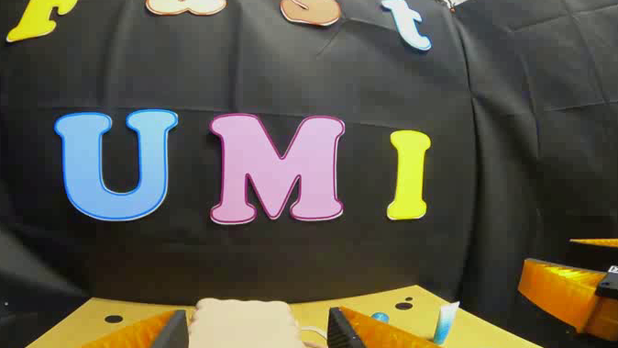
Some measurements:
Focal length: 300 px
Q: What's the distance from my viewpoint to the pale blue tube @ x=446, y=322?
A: 54.8 cm from the camera.
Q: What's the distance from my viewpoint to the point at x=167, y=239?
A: 69.6 cm from the camera.
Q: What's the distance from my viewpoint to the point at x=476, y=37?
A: 97.3 cm from the camera.
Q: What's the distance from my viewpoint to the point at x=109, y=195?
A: 62.2 cm from the camera.
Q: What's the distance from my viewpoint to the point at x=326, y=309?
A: 83.1 cm from the camera.
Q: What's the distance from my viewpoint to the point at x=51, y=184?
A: 56.7 cm from the camera.
